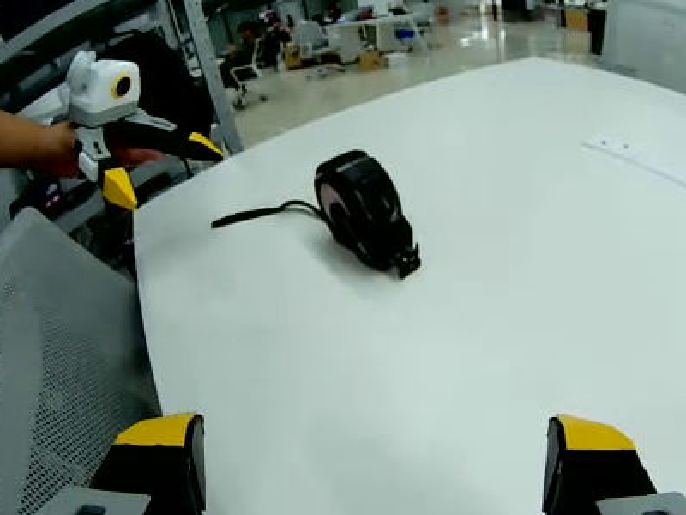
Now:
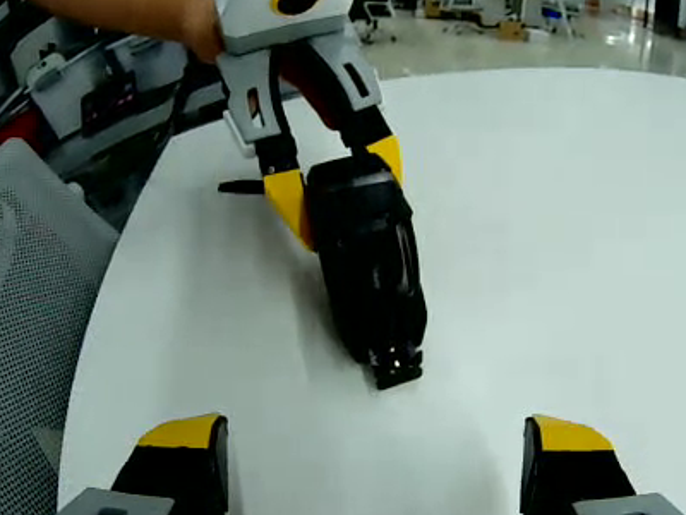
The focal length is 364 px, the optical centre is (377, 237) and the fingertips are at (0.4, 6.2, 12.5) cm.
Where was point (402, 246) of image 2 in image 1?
[391, 184]
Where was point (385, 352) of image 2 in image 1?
[396, 256]
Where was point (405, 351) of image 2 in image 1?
[406, 251]
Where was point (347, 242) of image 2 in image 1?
[363, 194]
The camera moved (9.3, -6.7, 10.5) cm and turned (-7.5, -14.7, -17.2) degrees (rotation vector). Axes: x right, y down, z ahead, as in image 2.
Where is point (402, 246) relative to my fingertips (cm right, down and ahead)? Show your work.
In image 1: (391, 184)
Lens distortion: small
With the camera's turn undone = (391, 184) rotated by (7.5, 14.7, 17.2) degrees = (512, 152)
Parallax in x = 512 − 402 = 110 px
Pixels from centre = 512 − 377 = 135 px
Depth = (focal length × move right − pixels from centre × move ahead) ÷ parallax = (364 × 9.3 − 135 × 10.5) ÷ 110 = (3385.2 − 1417.5) ÷ 110 = 1967.7 ÷ 110 = 17.9 cm
Right of the camera = (x − centre x) × depth ÷ focal length = (402 − 377) × 17.9 ÷ 364 = 1.2 cm
Down from the camera = (y − centre y) × depth ÷ focal length = (246 − 237) × 17.9 ÷ 364 = 0.4 cm
From the fingertips = (right, down, depth) − fingertips = (1.2, 0.4, 17.9) − (0.4, 6.2, 12.5) = (0.8, -5.8, 5.4) cm
Between the fingers? no
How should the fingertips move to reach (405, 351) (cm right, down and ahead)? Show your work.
In image 1: (406, 251)
Lens distortion: small
With the camera's turn undone = (406, 251) rotated by (7.5, 14.7, 17.2) degrees = (504, 226)
Parallax in y = 226 − 351 = -125 px
Pixels from centre = 226 − 237 = -11 px
Depth = (focal length × move down − pixels from centre × move ahead) ÷ parallax = (364 × (-6.7) − (-11) × 10.5) ÷ (-125) = (-2438.8 − (-115.5)) ÷ (-125) = -2323.3 ÷ (-125) = 18.6 cm
Right of the camera ≈ 1.5 cm
Down from the camera ≈ 6.0 cm
From the fingertips = (right, down, depth) − fingertips = (1.5, 6.0, 18.6) − (0.4, 6.2, 12.5) = (1.1, -0.2, 6.1) cm
Between the fingers? no
